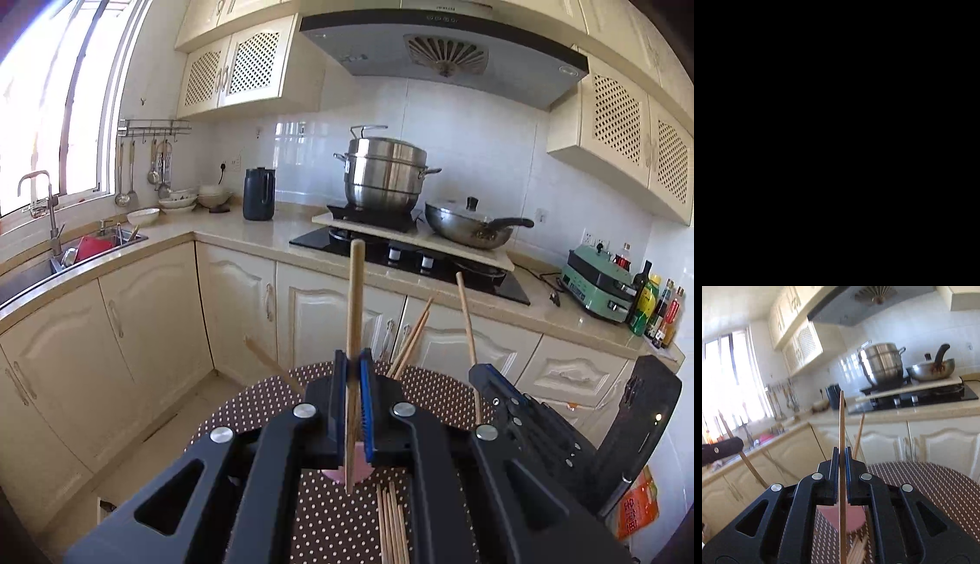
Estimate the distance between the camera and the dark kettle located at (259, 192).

approx. 102.9 cm

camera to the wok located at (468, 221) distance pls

approx. 69.9 cm

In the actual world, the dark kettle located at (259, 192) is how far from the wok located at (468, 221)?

approx. 82.3 cm

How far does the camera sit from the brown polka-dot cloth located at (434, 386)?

approx. 46.6 cm

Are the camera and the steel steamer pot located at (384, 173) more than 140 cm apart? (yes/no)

no

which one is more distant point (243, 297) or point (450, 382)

point (243, 297)

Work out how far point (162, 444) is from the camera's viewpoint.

approx. 78.9 cm

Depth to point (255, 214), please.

approx. 106.9 cm

